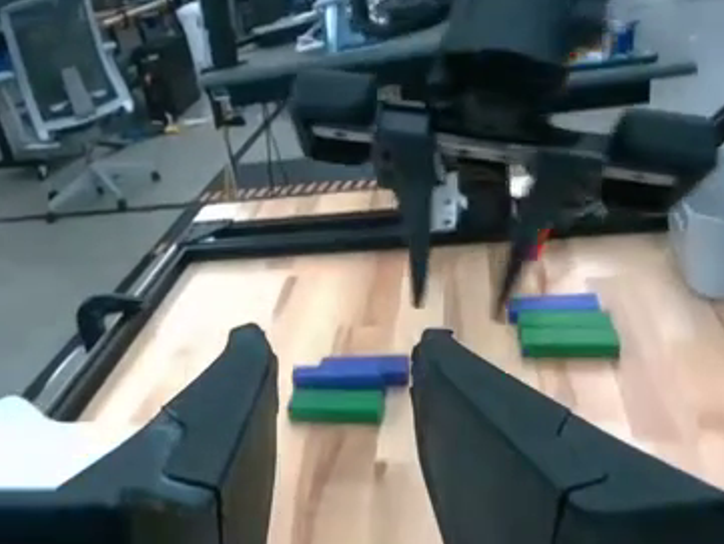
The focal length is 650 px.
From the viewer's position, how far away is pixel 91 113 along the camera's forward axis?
3.25m

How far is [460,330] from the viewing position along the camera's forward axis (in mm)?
605

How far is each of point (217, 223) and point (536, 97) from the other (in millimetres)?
636

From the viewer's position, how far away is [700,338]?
1.812ft

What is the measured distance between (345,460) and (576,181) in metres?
0.28

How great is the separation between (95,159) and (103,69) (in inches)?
40.96

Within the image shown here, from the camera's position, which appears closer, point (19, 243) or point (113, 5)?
point (19, 243)

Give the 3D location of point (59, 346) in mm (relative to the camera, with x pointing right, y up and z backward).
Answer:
(-1121, -275, -2300)

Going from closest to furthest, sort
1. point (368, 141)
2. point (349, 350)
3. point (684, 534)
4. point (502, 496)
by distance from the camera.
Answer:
point (684, 534) → point (502, 496) → point (368, 141) → point (349, 350)

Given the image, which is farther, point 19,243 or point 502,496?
point 19,243

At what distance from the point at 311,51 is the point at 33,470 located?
2.823ft

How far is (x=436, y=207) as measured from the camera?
783mm

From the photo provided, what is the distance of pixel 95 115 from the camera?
3.26 m

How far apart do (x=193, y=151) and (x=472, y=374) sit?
430.4 cm

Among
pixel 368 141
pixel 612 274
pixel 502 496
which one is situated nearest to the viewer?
pixel 502 496

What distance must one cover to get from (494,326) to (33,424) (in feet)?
1.29

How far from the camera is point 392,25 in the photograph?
3.745ft

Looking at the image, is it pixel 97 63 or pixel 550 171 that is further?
pixel 97 63

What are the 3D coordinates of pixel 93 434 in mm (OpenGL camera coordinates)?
(-198, -120, -463)

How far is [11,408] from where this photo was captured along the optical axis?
458 millimetres

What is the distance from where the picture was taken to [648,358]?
541 mm

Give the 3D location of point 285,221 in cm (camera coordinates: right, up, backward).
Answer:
(-10.0, 6.5, -82.8)

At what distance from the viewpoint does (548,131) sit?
30.3cm
